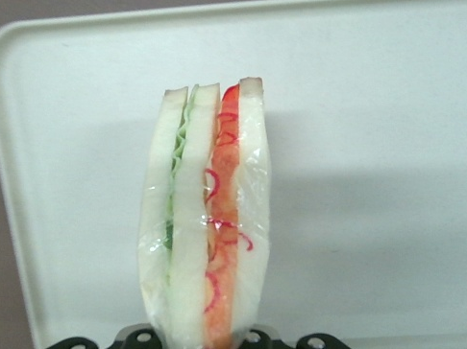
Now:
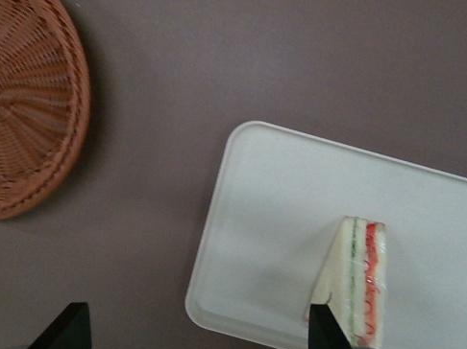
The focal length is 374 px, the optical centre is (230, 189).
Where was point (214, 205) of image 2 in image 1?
[19, 189]
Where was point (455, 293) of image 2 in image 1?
[448, 195]
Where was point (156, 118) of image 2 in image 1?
out of view
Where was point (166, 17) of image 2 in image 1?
out of view
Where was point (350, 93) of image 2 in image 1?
out of view
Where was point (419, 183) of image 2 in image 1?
[320, 33]
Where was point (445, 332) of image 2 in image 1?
[453, 261]
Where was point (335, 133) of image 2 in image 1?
[153, 0]
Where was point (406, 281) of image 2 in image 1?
[362, 202]
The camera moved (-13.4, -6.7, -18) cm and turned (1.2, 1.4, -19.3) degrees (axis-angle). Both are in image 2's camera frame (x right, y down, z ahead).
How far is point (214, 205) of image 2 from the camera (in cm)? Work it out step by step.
Match in image 1: (19, 189)
Lens distortion: small
Without the rotation = (19, 189) rotated by (-1.2, -1.4, 19.3) degrees = (18, 125)
Parallax in x = 18 - 214 = -196 px
Pixels from centre = 18 - 230 = -212 px
Depth = (focal length · move right - pixels from centre · move ahead) / parallax = (374 · (-13.4) - (-212) · (-18)) / (-196) = (-5011.6 - 3816) / (-196) = -8827.6 / (-196) = 45.0 cm
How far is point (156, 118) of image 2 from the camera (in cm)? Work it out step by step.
Match in image 1: out of view, so can't triangulate
Depth ≈ 43.8 cm
